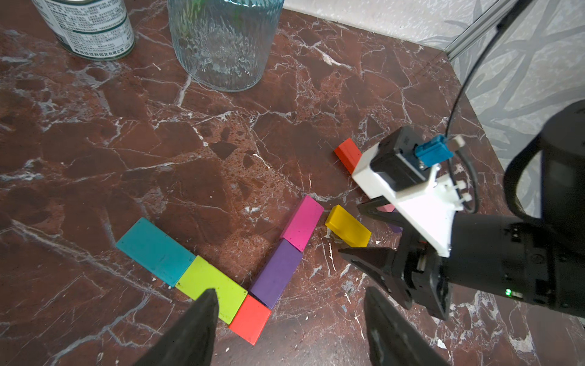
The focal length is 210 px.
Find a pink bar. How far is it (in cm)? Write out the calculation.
Position in the image: (299, 227)
Edge pixels: (291, 244), (315, 201)
Apparent size = √((315 - 291)² + (244 - 201)²) = 49 px
Actual size ≈ 5.8 cm
Depth = focal length × actual size / apparent size = 210 × 5.8 / 49 = 24.9 cm
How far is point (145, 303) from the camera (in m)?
0.182
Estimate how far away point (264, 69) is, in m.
0.302
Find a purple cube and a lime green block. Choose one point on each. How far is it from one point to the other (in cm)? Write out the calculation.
Purple cube: at (269, 285), depth ≈ 20.9 cm
Lime green block: at (202, 277), depth ≈ 19.0 cm
Offset across the image ≈ 6.2 cm
Depth offset = 20.9 - 19.0 = 1.9 cm
Distance = √(offset across the image² + depth offset²) = √(6.2² + 1.9²) = 6.5 cm
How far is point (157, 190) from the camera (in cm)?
21.3
